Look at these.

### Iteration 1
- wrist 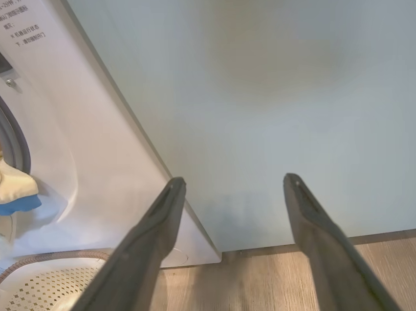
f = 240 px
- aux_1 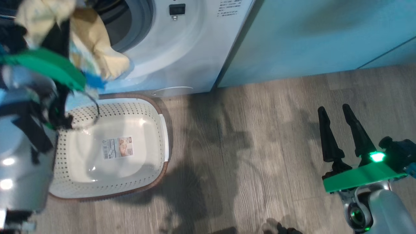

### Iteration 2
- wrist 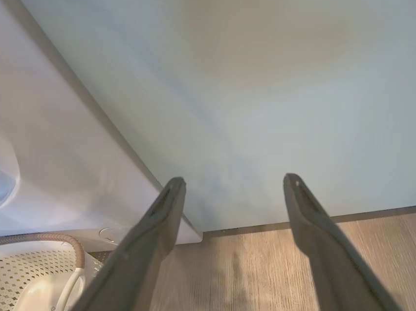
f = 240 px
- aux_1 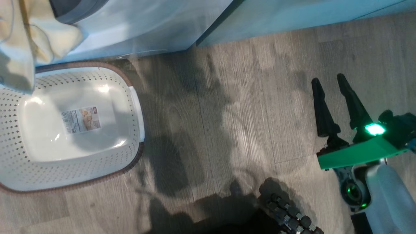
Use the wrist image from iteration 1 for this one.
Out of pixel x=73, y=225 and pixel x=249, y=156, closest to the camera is pixel x=249, y=156.
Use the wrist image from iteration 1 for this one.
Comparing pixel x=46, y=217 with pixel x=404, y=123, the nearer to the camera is pixel x=404, y=123.
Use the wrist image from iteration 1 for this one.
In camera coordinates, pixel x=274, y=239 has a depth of 41.1cm.
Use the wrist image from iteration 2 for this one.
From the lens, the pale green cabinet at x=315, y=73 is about 17.3cm away.
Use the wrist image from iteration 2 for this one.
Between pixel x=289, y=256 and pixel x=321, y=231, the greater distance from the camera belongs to pixel x=289, y=256.
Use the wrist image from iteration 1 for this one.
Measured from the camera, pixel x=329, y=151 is 26.1cm away.
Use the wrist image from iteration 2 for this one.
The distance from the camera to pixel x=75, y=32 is 16.0cm.
